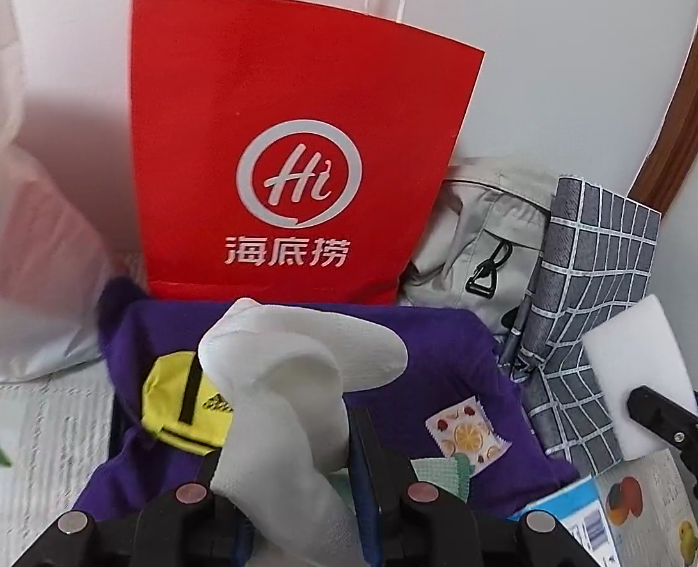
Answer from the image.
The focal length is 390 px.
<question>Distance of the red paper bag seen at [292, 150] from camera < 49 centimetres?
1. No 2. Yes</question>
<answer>2.</answer>
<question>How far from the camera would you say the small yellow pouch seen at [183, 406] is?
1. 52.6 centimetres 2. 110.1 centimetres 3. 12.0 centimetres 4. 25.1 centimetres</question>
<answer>4.</answer>
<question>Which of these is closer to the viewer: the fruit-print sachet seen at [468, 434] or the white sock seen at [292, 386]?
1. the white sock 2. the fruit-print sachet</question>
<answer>1.</answer>
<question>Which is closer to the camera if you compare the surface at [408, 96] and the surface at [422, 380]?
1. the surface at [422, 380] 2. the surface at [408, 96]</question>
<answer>2.</answer>
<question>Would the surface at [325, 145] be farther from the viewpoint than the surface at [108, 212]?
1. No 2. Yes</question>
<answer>1.</answer>
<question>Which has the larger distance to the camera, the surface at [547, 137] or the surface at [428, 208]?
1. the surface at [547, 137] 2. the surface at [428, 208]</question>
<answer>1.</answer>
